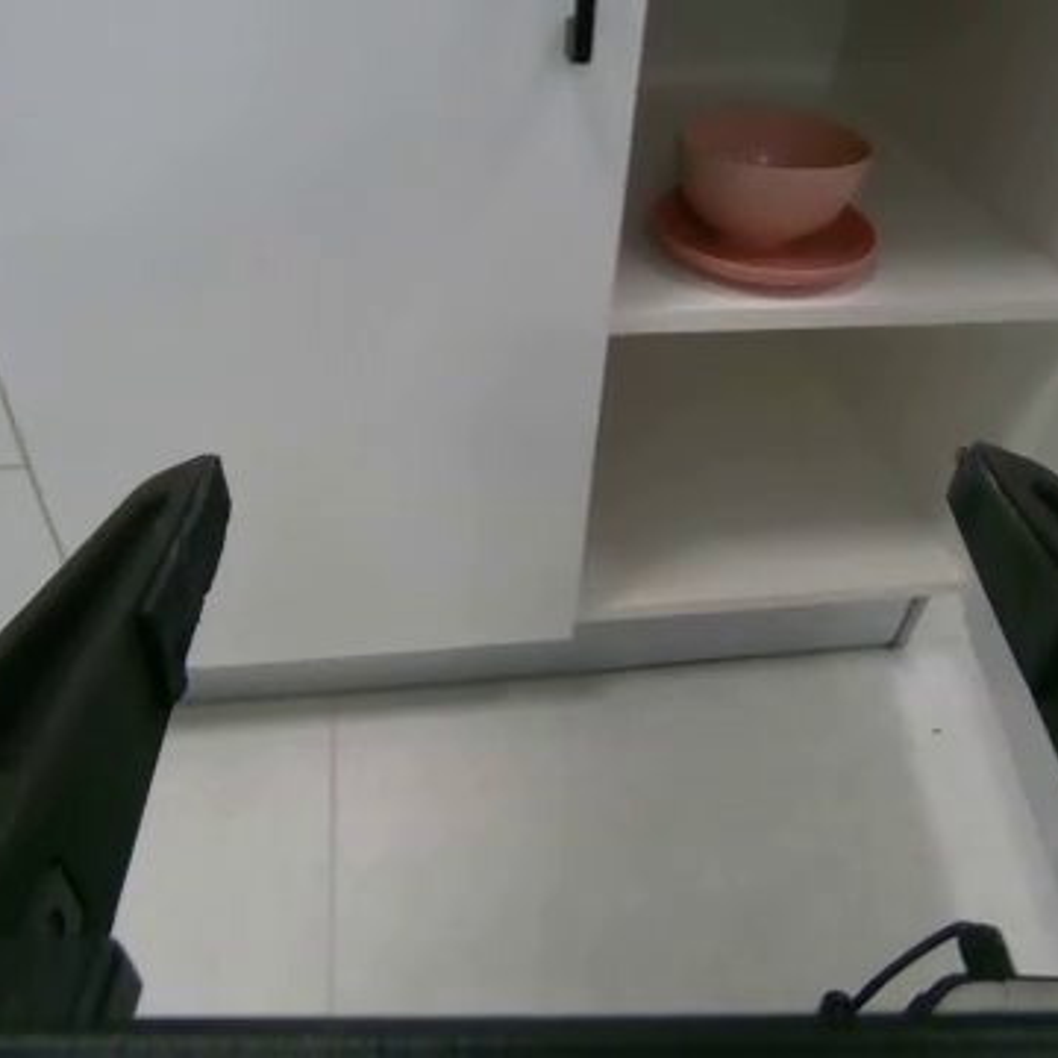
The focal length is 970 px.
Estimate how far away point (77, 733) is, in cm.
8.5
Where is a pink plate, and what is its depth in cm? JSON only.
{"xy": [830, 260], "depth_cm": 69.1}
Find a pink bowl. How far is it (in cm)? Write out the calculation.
Position in the image: (756, 186)
Endpoints: (683, 177), (865, 177)
Apparent span = 865 - 683 = 182 px
Real span ~ 12.6 cm
Distance = focal length * real span / apparent span = 970 * 12.6 / 182 = 67.2 cm
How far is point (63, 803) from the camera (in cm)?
8.3
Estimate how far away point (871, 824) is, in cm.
83.0
